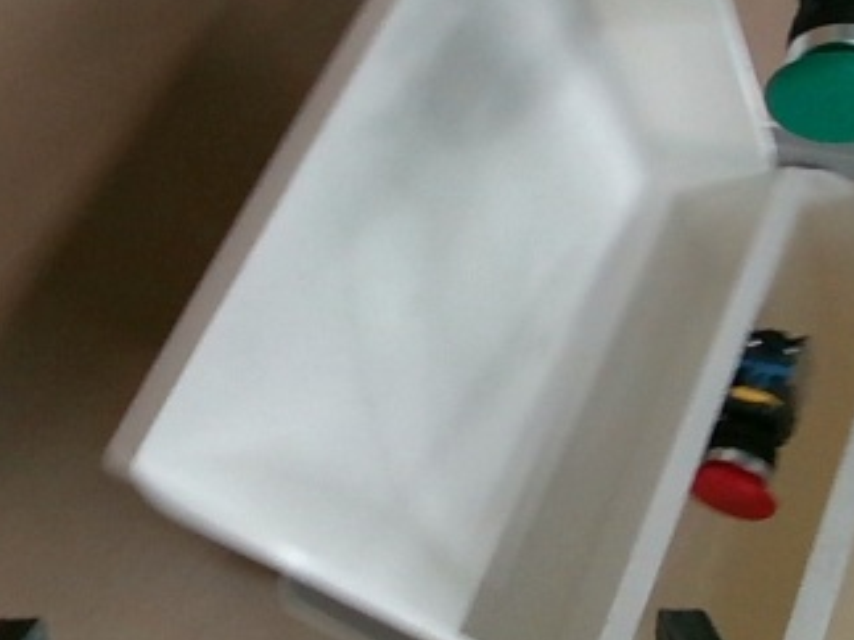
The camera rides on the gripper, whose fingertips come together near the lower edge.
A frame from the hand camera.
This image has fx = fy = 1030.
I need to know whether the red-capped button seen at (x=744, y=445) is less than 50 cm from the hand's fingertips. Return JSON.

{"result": true}

